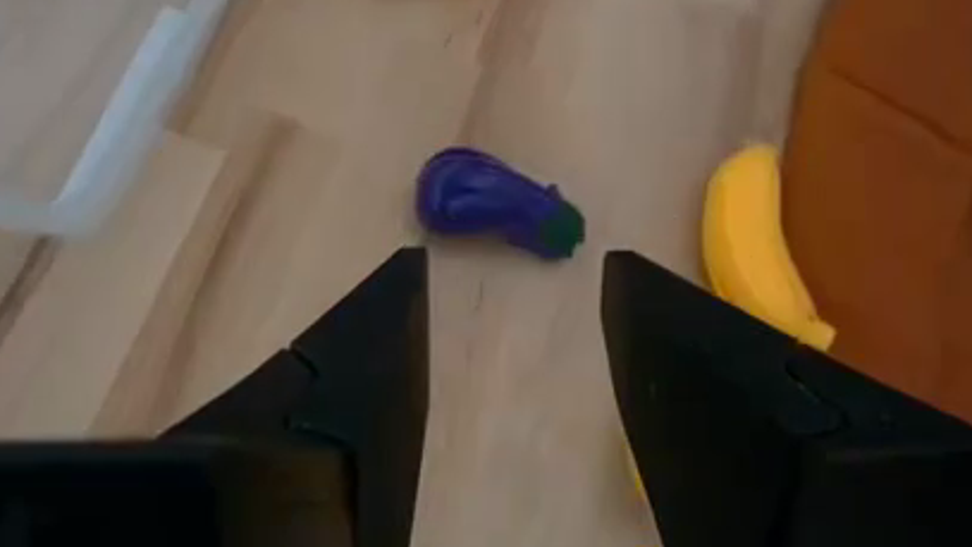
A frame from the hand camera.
Q: How far apart are the jaw tips and the banana @ <748, 263>? Round it. Reply in plain English.
A: 0.25 meters from the fingertips.
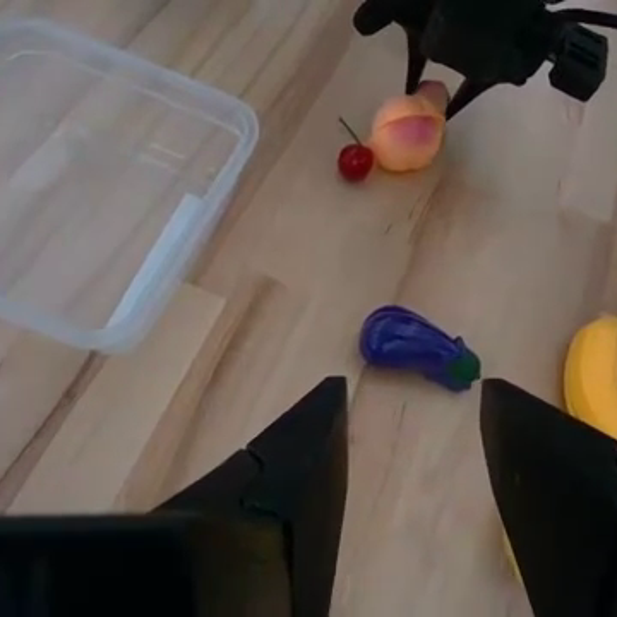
Q: How far apart are the jaw tips and the banana @ <597, 401>? Round it. Reply in plain English.
A: 0.25 meters from the fingertips.
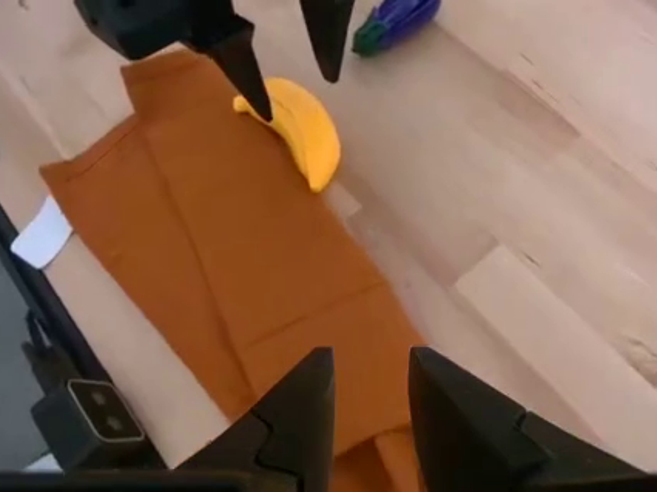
Q: How far apart are the jaw tips and the banana @ <301, 122>? Round it. Reply in plain English.
A: 0.25 meters from the fingertips.
